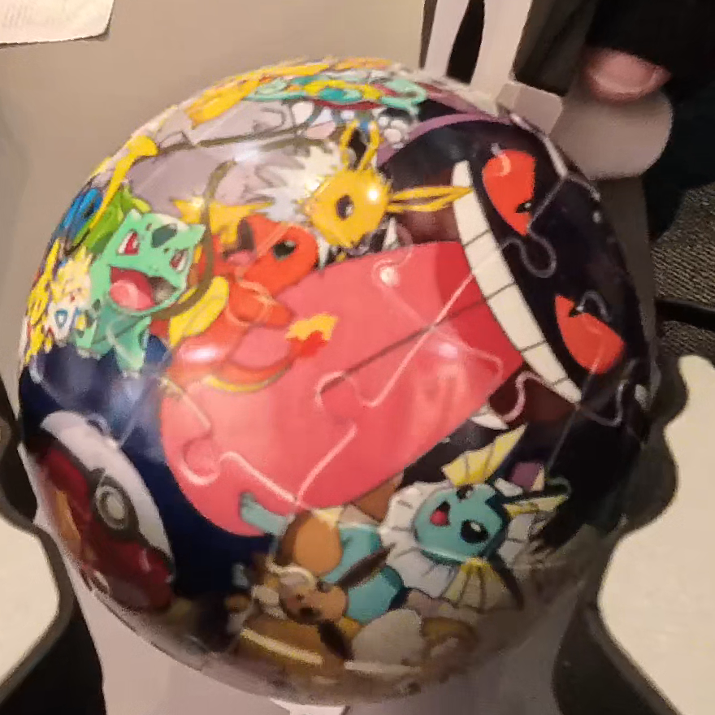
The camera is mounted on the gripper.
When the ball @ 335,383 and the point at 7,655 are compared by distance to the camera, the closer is the point at 7,655.
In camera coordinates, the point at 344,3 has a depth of 26 cm.
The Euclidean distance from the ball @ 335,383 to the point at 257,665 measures 5 cm.
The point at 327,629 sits 9 cm from the camera.
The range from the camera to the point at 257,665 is 10 cm.
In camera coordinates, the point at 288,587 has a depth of 9 cm.
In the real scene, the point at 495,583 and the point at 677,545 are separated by 3 cm, point to point.
